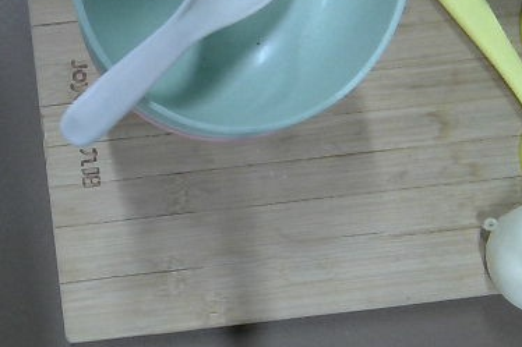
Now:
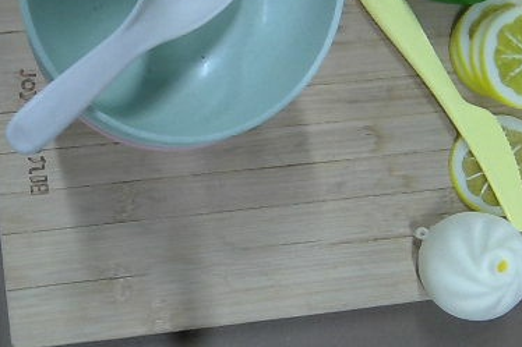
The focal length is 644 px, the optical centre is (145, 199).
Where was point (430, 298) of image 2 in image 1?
[499, 293]
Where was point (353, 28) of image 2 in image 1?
[415, 9]
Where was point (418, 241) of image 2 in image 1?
[485, 233]
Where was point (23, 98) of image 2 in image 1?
[74, 89]
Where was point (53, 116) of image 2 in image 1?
[108, 107]
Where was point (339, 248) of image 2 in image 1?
[402, 240]
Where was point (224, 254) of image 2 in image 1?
[280, 246]
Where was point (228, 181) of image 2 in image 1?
[284, 172]
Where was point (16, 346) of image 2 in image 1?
[70, 338]
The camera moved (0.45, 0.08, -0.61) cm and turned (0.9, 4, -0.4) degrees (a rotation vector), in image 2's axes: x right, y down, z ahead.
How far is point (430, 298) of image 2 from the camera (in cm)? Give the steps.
In image 1: (499, 293)
Lens distortion: small
With the camera's turn undone = (499, 293) rotated by (-0.9, -4, 0.4) degrees = (443, 302)
Disparity in x = 443 - 430 = 13 px
Pixels from centre = 443 - 145 = 298 px
Depth = (focal length * move right - pixels from centre * move ahead) / disparity = (644 * 0.45 - 298 * (-0.61)) / 13 = (289.8 - (-181.78)) / 13 = 471.58 / 13 = 36.3 cm
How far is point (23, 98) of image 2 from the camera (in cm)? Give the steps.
In image 1: (74, 89)
Lens distortion: small
With the camera's turn undone = (74, 89) rotated by (-0.9, -4, 0.4) degrees = (29, 98)
Disparity in x = 29 - 23 = 6 px, too small to triangulate
Depth ~ 36.0 cm
